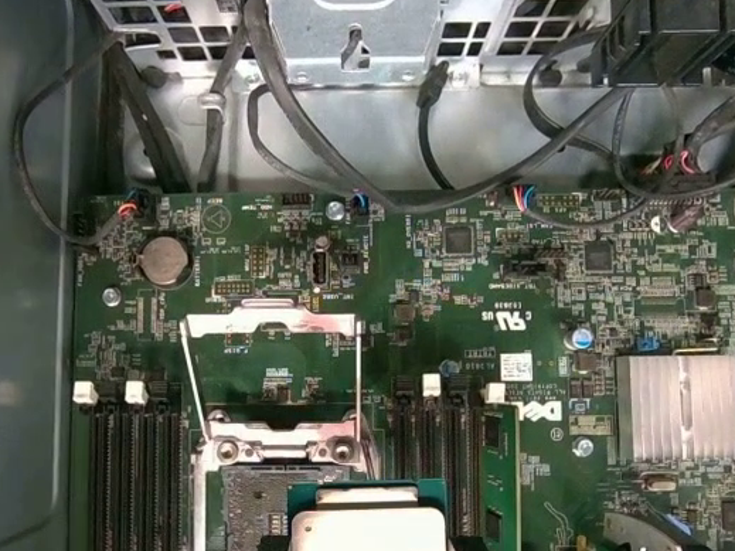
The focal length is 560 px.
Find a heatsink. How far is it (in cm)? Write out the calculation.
Location: (677, 402)
Edge pixels: (678, 356), (682, 459)
Size in pixels = √((682 - 678)² + (459 - 356)²) = 103 px
True size ≈ 4.0 cm
Distance = focal length · true size / size in pixels = 560 · 4.0 / 103 = 21.7 cm
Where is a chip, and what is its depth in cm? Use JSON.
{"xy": [458, 237], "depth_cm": 23.5}
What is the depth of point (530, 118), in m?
0.229
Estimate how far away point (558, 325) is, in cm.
23.2
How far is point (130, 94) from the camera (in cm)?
24.9
